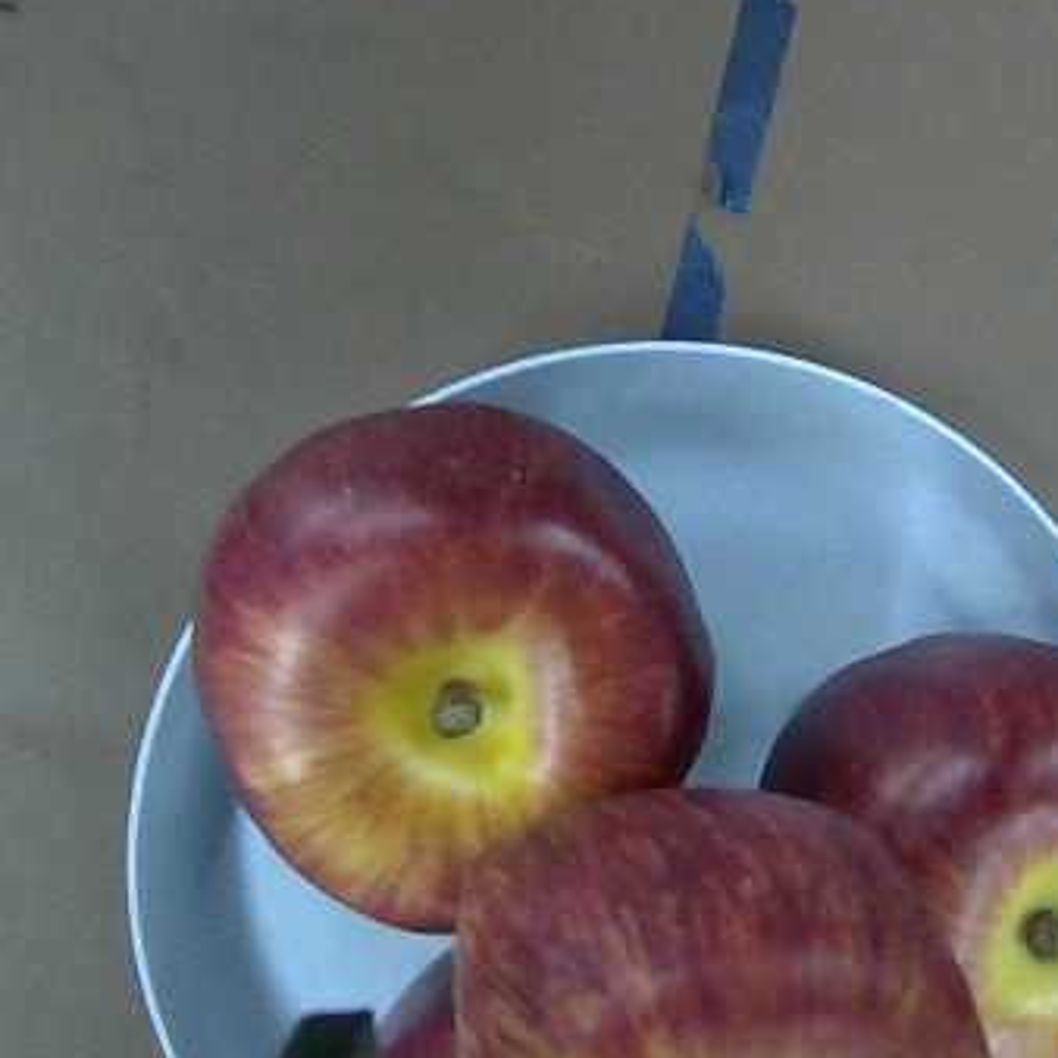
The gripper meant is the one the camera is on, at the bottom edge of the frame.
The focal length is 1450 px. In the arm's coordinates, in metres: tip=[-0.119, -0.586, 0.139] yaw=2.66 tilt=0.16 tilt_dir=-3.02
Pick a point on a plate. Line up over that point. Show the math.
Plate: pixel (890, 496)
Spot straight below the gripper: (815, 1041)
Error right in the picture ~ 0.036 m
Error up in the picture ~ 0.059 m
Picture right, in the arm's axes = (cos(yaw), sin(yaw)) = (cos(2.66), sin(2.66)) = (-0.886, 0.463)
Picture up, in the arm's axes = (-sin(yaw), cos(yaw)) = (-0.463, -0.886)
Move = error right * picture right + error up * picture up = 0.036 * (-0.886, 0.463) + 0.059 * (-0.463, -0.886) = (-0.059, -0.036) m
Goal = tip + move = (-0.119, -0.586) + (-0.059, -0.036) = (-0.178, -0.622) m
Distance to move = sqrt((-0.059)**2 + (-0.036)**2) = 0.069 m
Lined up before the move (within 0.02 m)? 0.069 >= 0.02, so no
